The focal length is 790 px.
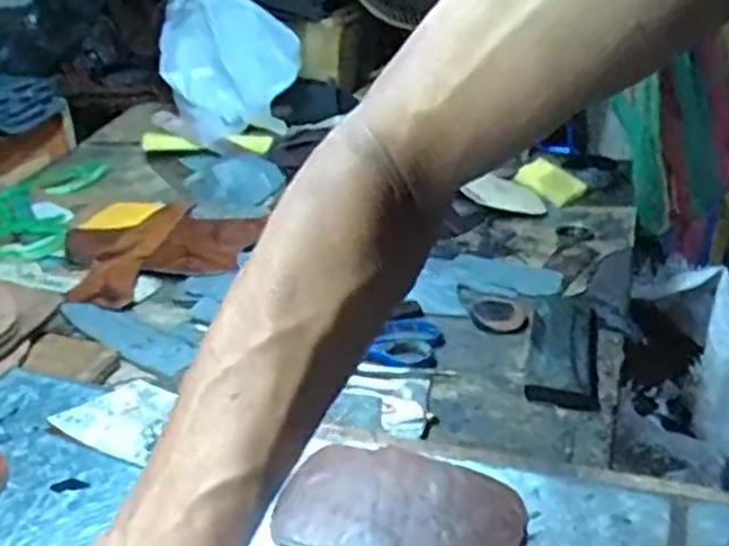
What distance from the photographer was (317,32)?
1.236 meters

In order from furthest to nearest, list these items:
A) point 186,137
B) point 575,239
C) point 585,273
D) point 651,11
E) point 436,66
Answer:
point 186,137 > point 575,239 > point 585,273 > point 436,66 > point 651,11

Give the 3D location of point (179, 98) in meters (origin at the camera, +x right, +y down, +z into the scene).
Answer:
(-0.278, -0.263, 1.183)

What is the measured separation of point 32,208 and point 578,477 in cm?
77.9

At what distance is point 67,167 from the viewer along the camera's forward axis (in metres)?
1.169

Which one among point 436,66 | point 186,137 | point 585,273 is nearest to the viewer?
point 436,66

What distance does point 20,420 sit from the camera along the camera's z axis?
62.1 cm

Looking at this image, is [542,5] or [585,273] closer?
[542,5]

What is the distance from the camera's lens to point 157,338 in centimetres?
75.6

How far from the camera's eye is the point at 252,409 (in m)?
0.316

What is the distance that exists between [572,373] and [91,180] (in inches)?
30.44

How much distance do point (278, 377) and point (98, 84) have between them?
51.68 inches

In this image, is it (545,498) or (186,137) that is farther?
(186,137)

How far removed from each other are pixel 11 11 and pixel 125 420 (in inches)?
44.67

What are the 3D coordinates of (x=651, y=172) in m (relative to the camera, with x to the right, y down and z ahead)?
(0.370, -0.129, 1.014)

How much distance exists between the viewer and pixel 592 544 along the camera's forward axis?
468mm

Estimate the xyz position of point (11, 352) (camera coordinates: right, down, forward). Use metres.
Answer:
(-0.306, 0.069, 0.682)

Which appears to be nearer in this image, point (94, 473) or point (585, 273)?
point (94, 473)

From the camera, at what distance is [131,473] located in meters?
0.559

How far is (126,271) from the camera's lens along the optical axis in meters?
0.859

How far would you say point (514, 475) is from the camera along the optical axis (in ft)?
1.709

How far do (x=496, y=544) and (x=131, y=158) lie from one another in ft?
3.013

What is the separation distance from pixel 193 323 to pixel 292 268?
457mm
